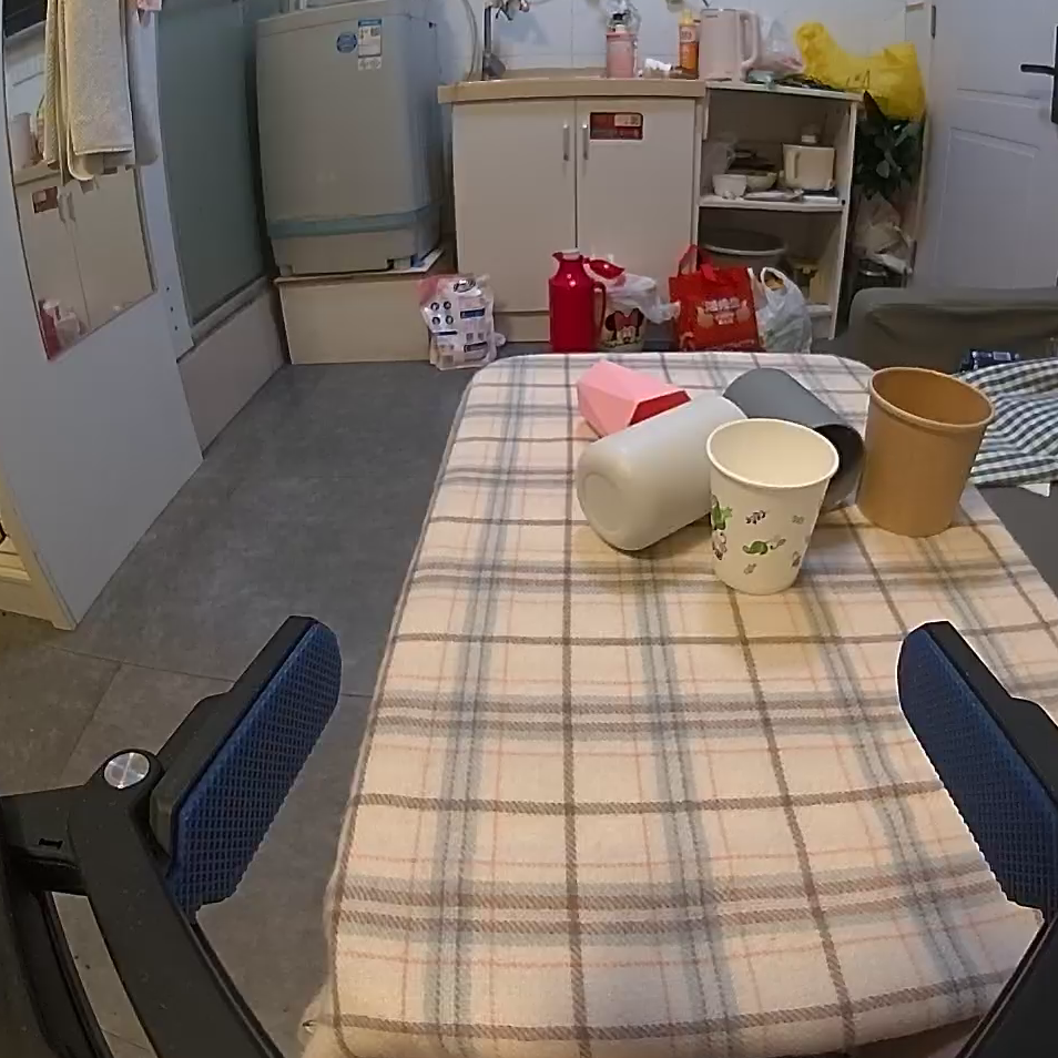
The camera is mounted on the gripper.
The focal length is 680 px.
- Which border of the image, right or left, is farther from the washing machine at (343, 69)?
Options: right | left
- right
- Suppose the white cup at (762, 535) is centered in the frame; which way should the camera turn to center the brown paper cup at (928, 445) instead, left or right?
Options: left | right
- right
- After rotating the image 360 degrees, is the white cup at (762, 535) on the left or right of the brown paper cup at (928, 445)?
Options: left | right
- left
